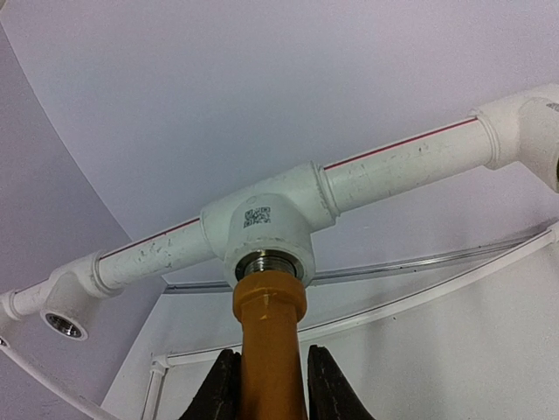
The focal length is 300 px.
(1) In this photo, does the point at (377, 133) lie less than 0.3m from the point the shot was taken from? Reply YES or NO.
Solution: NO.
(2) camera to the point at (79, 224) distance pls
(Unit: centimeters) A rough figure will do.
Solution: 65cm.
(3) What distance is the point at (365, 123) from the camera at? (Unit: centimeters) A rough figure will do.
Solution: 44cm.
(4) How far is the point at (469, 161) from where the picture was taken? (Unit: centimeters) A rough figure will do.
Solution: 12cm.
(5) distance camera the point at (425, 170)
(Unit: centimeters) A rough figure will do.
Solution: 12cm.
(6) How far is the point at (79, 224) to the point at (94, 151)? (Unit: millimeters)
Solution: 188mm.
